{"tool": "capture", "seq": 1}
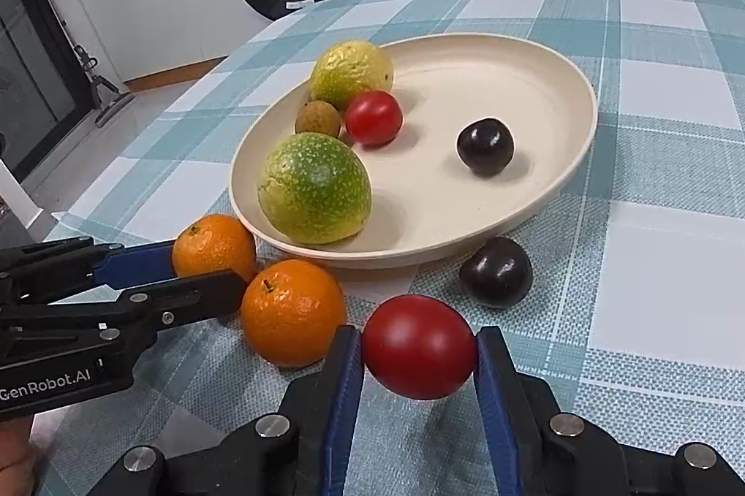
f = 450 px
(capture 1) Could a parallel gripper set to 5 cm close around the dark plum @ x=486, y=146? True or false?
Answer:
true
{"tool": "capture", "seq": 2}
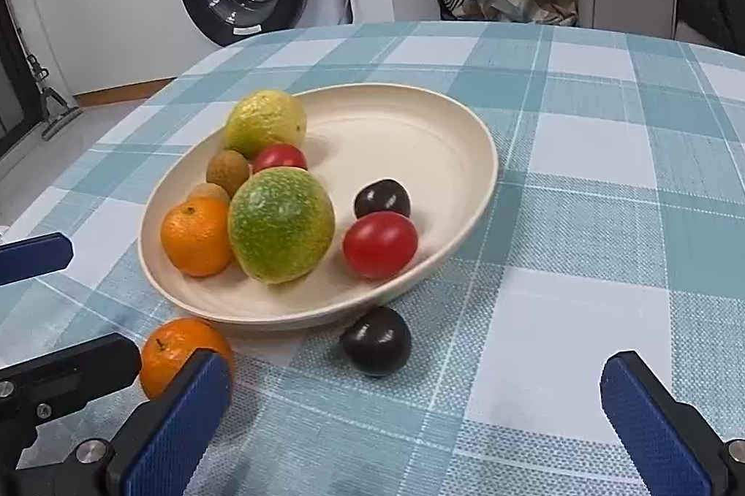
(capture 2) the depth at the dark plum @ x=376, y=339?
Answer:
I'd say 15.7 cm.
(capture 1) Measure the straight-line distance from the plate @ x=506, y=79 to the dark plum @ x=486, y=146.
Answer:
It's about 8.8 cm.
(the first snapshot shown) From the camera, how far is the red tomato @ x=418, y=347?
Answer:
It's 11.1 cm away.
